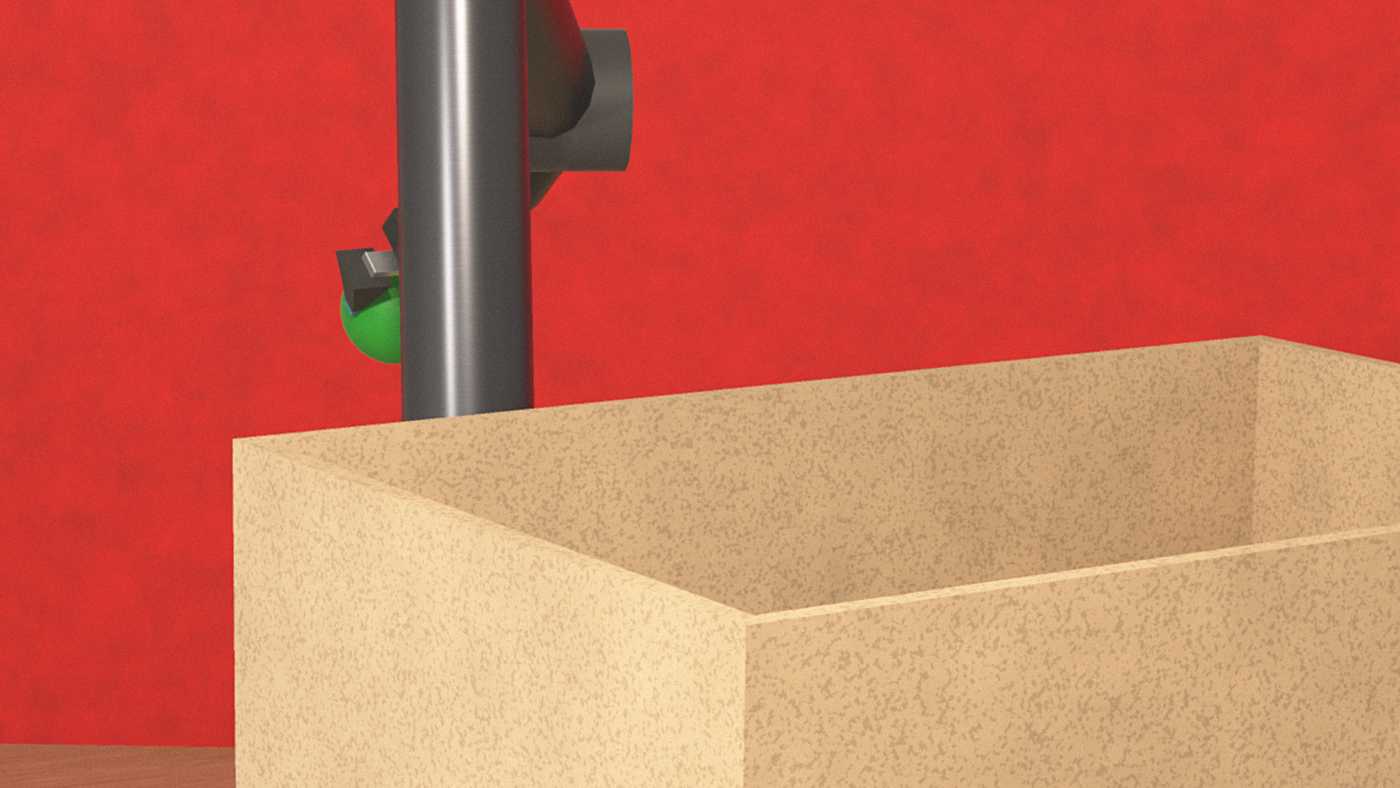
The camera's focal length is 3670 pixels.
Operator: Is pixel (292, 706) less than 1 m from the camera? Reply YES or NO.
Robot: NO.
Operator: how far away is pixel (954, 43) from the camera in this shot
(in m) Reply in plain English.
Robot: Seen from the camera, pixel (954, 43) lies at a depth of 4.66 m.
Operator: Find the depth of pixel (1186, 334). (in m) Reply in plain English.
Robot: Pixel (1186, 334) appears at a camera distance of 4.72 m.
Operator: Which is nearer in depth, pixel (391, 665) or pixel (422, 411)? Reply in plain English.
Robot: Of pixel (391, 665) and pixel (422, 411), the camera is closer to pixel (391, 665).
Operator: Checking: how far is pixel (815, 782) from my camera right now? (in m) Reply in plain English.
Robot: The camera sees pixel (815, 782) at a depth of 1.31 m.
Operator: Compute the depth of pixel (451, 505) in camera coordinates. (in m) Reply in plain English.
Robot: The z-distance from the camera to pixel (451, 505) is 1.66 m.
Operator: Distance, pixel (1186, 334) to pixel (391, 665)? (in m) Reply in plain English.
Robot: Measured point to point, pixel (1186, 334) and pixel (391, 665) are 3.32 m apart.
